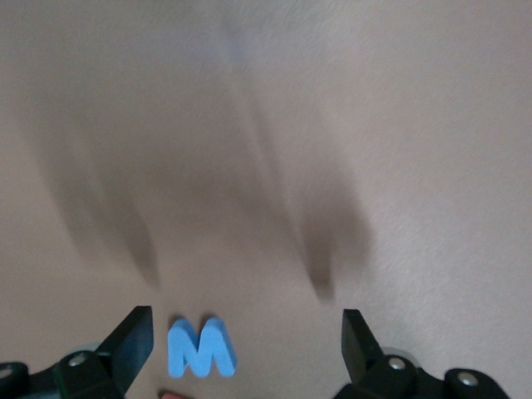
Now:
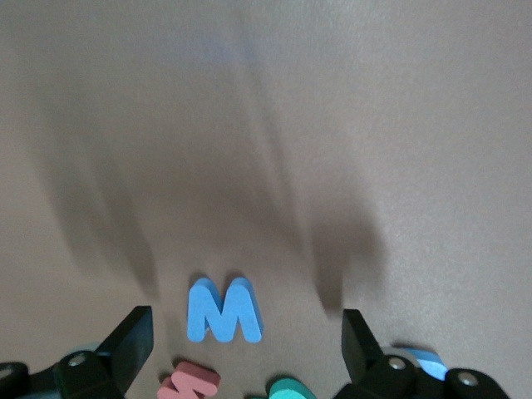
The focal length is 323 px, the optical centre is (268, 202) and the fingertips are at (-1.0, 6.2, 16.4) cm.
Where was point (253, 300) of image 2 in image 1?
[226, 338]
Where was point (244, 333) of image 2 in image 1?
[219, 368]
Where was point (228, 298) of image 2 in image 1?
[202, 338]
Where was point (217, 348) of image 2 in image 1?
[196, 382]
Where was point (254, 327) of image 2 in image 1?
[227, 362]
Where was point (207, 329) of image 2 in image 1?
[186, 366]
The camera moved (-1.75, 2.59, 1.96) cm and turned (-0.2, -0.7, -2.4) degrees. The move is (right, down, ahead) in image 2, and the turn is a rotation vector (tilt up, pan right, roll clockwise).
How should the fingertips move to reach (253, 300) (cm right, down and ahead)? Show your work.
Same point in image 1: (226, 338)
Lens distortion: small
Without the rotation = (226, 338) rotated by (0.2, 0.7, 2.4) degrees = (224, 335)
Parallax in y = 335 − 300 = 35 px
Pixels from centre = 335 − 202 = 133 px
Depth = (focal length × move down − pixels from centre × move ahead) ÷ parallax = (323 × 2.59 − 133 × 1.96) ÷ 35 = (836.57 − 260.68) ÷ 35 = 575.89 ÷ 35 = 16.5 cm
Right of the camera = (x − centre x) × depth ÷ focal length = (253 − 268) × 16.5 ÷ 323 = -0.8 cm
Down from the camera = (y − centre y) × depth ÷ focal length = (300 − 202) × 16.5 ÷ 323 = 5.0 cm
Offset = (right, down, depth) − fingertips = (-0.8, 5.0, 16.5) − (-1.0, 6.2, 16.4) = (0.2, -1.2, 0.1) cm
Between the fingers? maybe
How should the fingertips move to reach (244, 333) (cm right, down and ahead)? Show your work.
Same point in image 1: (219, 368)
Lens distortion: small
Without the rotation = (219, 368) rotated by (0.2, 0.7, 2.4) degrees = (216, 364)
Parallax in y = 364 − 333 = 31 px
Pixels from centre = 364 − 202 = 162 px
Depth = (focal length × move down − pixels from centre × move ahead) ÷ parallax = (323 × 2.59 − 162 × 1.96) ÷ 31 = (836.57 − 317.52) ÷ 31 = 519.05 ÷ 31 = 16.7 cm
Right of the camera = (x − centre x) × depth ÷ focal length = (244 − 268) × 16.7 ÷ 323 = -1.2 cm
Down from the camera = (y − centre y) × depth ÷ focal length = (333 − 202) × 16.7 ÷ 323 = 6.8 cm
Offset = (right, down, depth) − fingertips = (-1.2, 6.8, 16.7) − (-1.0, 6.2, 16.4) = (-0.2, 0.6, 0.3) cm
Between the fingers? yes
